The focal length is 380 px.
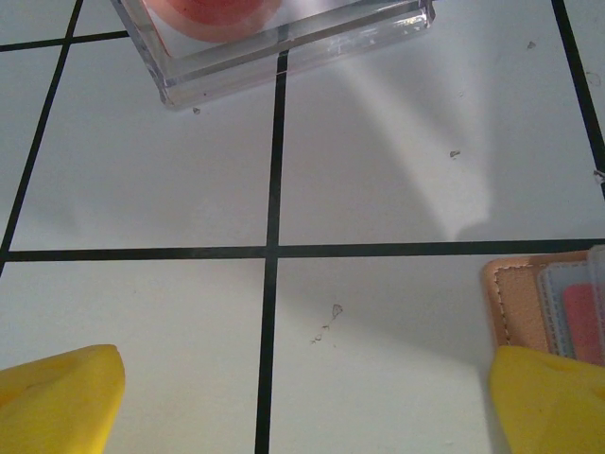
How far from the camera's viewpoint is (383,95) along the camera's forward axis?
0.130 meters

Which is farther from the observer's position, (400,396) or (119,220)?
(119,220)

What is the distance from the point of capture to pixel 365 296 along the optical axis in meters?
0.109

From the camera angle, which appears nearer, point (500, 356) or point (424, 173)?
point (500, 356)

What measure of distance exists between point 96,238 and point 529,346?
0.137 meters

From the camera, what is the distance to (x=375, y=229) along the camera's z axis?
11.5 centimetres

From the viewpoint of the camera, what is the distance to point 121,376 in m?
0.093

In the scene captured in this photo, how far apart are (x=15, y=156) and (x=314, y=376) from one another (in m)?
0.144

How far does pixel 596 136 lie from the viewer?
0.113 m

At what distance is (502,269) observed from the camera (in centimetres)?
10.4

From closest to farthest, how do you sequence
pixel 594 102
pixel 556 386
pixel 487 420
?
1. pixel 556 386
2. pixel 487 420
3. pixel 594 102

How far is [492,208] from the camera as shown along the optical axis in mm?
111

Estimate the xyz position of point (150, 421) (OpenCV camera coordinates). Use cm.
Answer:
(-4.3, 5.5, 10.6)

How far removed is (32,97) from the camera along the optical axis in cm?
15.8

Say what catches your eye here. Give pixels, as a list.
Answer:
- clear plastic box (284,58)

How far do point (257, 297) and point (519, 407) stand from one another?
72 millimetres

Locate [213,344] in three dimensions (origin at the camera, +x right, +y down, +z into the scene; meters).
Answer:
(-0.026, 0.034, 0.111)

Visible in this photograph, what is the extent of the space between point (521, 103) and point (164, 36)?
0.123 m
